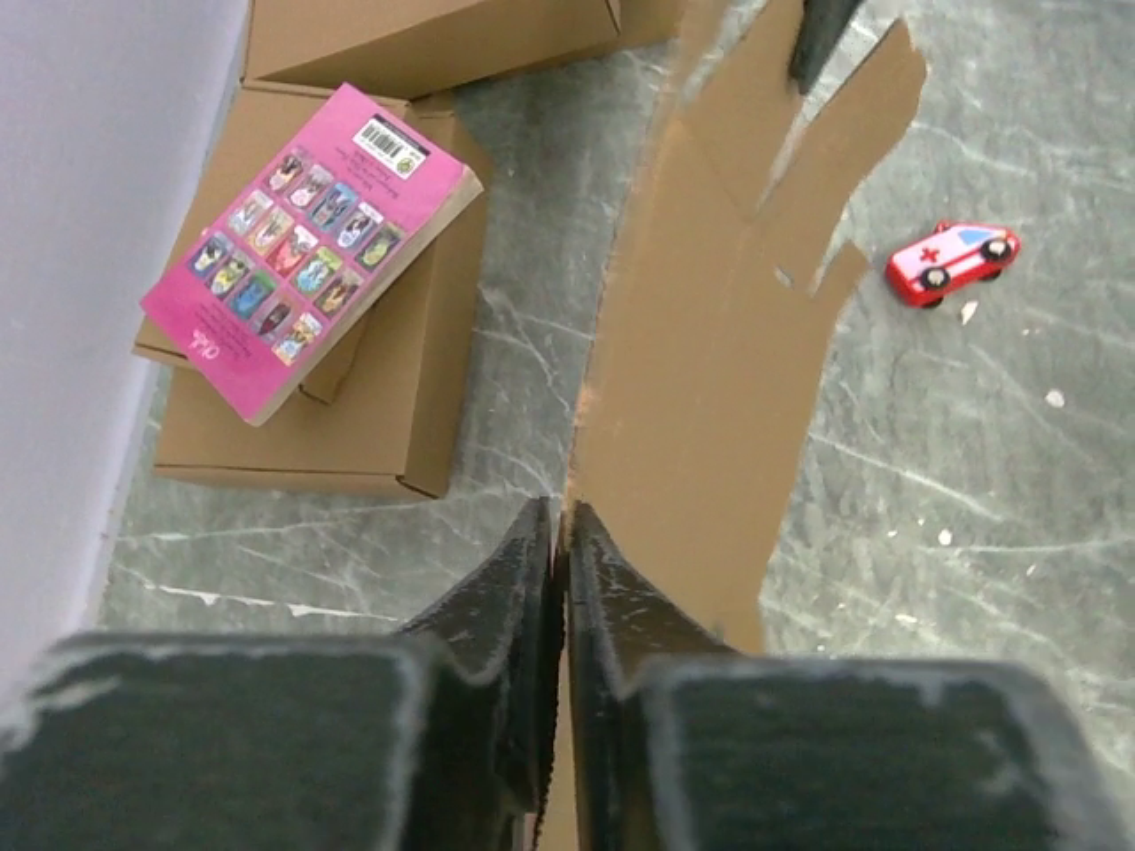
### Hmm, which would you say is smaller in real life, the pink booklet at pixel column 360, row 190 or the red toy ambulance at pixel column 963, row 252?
The red toy ambulance

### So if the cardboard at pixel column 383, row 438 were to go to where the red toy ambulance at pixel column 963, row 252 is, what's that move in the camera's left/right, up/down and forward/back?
Right by 35.4 centimeters, then up by 11.4 centimeters, then back by 0.3 centimeters

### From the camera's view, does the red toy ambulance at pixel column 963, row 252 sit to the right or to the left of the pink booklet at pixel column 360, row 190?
Right

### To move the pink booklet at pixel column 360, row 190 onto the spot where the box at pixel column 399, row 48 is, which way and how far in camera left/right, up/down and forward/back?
Right by 1.7 centimeters, then up by 10.3 centimeters, then forward by 2.7 centimeters

